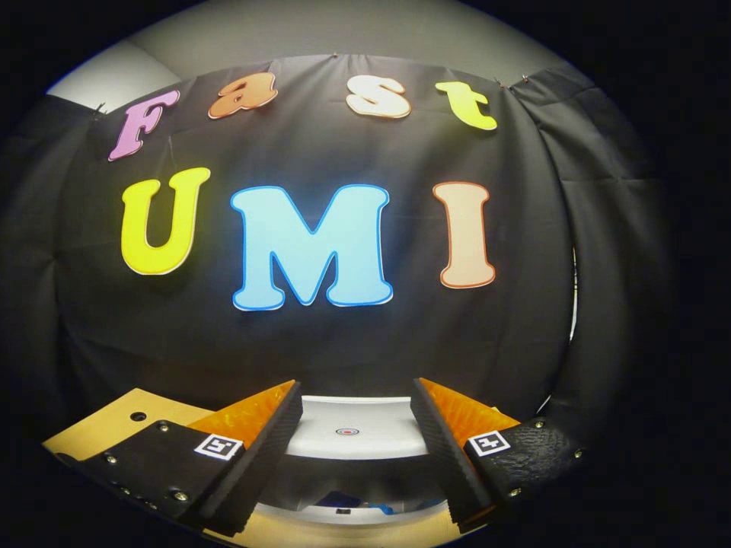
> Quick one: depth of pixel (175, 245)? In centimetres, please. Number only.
43.4
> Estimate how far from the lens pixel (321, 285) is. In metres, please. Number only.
0.497
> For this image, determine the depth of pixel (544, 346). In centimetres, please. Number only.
54.7
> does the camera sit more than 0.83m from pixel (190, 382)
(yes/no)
No.
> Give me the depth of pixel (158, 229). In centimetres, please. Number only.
41.9
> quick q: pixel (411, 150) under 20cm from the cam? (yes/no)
No.
